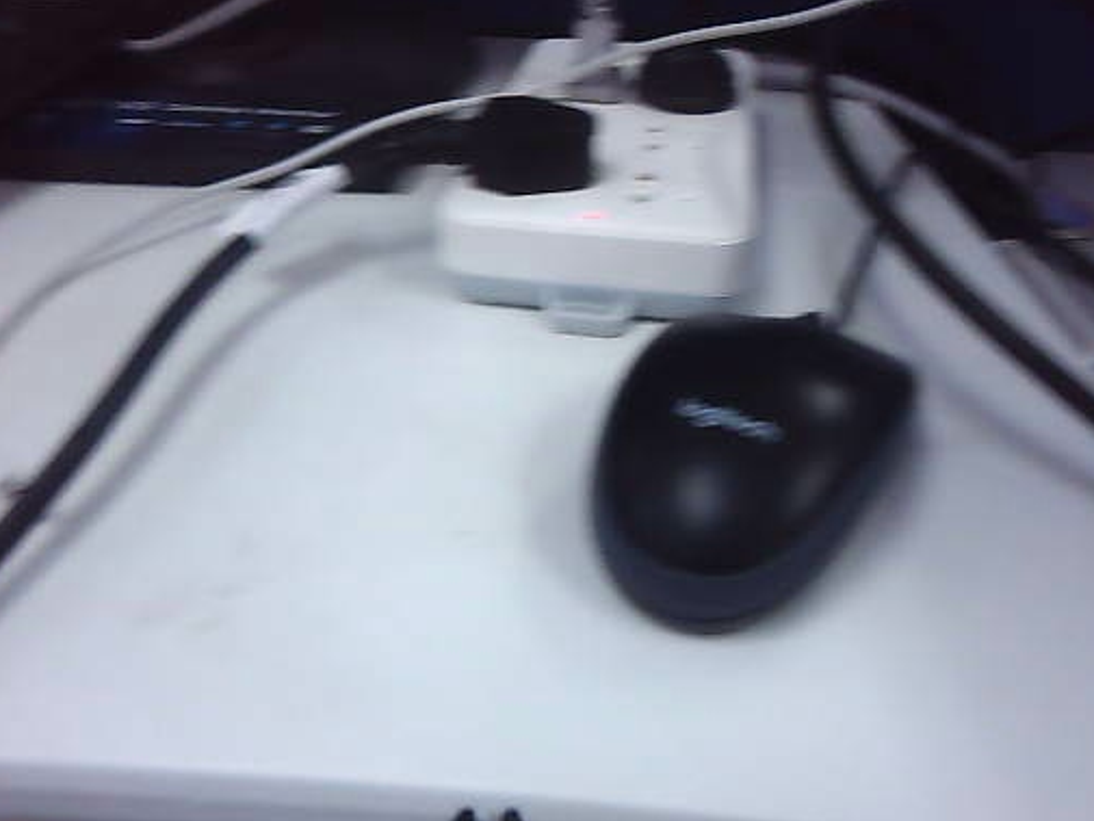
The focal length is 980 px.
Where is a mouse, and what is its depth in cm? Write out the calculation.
Position in the image: (752, 466)
Endpoints: (625, 377), (843, 542)
Size in the image = sqrt((843 - 625)^2 + (542 - 377)^2) = 273 px
Actual size: about 5.9 cm
Depth = focal length * actual size / size in the image = 980 * 5.9 / 273 = 21.2 cm
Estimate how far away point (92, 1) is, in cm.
40.0
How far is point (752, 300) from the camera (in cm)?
30.9
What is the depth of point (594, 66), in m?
0.359
